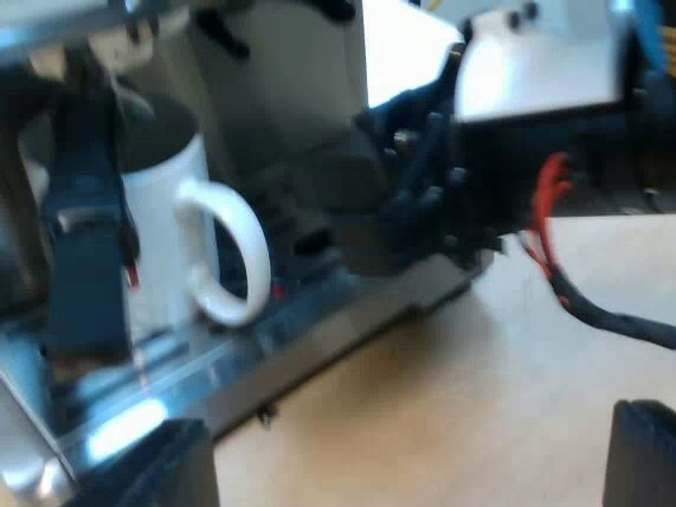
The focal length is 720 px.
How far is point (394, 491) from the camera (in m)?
0.385
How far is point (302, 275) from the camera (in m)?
0.414
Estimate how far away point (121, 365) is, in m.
0.202
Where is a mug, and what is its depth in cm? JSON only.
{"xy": [174, 204], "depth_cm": 32.8}
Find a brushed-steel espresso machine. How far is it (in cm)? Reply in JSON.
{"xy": [272, 77], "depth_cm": 44.2}
